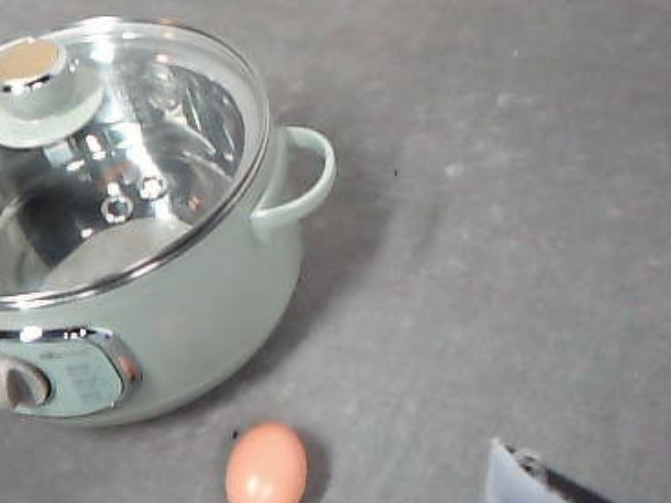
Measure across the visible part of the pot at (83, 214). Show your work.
Actual size: about 21.8 cm
Opposite edges: (12, 43), (211, 386)
Apparent size = sqrt((211 - 12)^2 + (386 - 43)^2) = 397 px
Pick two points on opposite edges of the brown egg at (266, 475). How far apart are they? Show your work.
Actual size: about 4.3 cm
Opposite edges: (225, 475), (306, 475)
Apparent size = 306 - 225 = 81 px
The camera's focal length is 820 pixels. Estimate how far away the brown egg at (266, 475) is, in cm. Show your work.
Distance = focal length * actual size / apparent size = 820 * 4.3 / 81 = 43.5 cm
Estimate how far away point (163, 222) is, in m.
0.565
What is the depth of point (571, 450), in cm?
44.2
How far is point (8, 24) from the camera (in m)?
0.827
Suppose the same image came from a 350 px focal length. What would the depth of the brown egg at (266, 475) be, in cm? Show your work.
Distance = focal length * actual size / apparent size = 350 * 4.3 / 81 = 18.6 cm
